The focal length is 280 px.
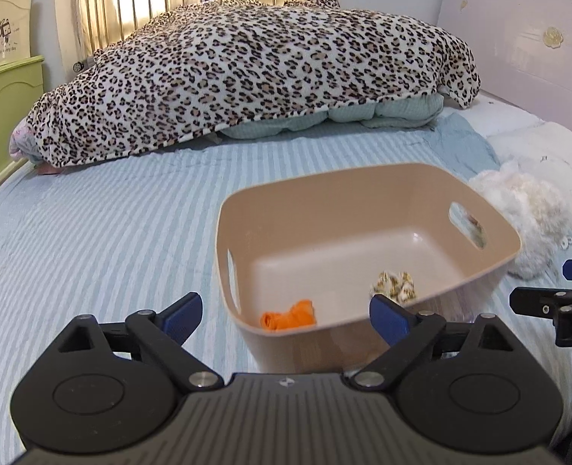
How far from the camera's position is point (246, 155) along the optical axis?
0.650 m

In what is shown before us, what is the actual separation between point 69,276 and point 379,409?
477mm

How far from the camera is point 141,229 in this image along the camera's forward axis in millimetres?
443

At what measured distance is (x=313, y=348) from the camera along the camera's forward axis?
196 mm

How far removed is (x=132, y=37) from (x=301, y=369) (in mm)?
1672

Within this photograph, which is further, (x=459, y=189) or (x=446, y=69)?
(x=446, y=69)

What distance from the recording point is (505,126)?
1.992 feet

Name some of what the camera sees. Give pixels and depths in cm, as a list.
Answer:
- striped bed sheet (97, 228): 44.9 cm

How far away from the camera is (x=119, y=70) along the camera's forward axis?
0.606 meters

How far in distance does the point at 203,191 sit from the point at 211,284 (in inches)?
9.51

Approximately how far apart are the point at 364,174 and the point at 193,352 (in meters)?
0.296

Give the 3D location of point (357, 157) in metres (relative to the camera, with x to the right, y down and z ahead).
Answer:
(0.163, -0.169, 0.613)

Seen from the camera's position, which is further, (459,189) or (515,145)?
(515,145)

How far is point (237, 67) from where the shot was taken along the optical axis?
0.589m

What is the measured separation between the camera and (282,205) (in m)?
0.348

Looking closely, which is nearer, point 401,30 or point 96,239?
point 96,239

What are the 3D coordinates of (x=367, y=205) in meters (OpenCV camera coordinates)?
(0.110, -0.037, 0.372)

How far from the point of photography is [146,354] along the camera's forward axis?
7.4 cm
